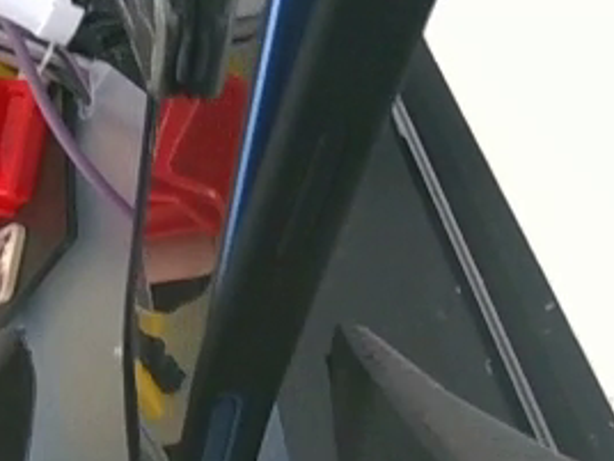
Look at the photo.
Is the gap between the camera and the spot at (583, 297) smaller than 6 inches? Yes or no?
no

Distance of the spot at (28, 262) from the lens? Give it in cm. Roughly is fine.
~80 centimetres

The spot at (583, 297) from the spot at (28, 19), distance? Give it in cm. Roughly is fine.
~29 centimetres

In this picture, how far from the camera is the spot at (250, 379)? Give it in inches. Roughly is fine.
~4 inches

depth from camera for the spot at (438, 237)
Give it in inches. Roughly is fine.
~16 inches

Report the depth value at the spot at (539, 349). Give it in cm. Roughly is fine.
~36 centimetres

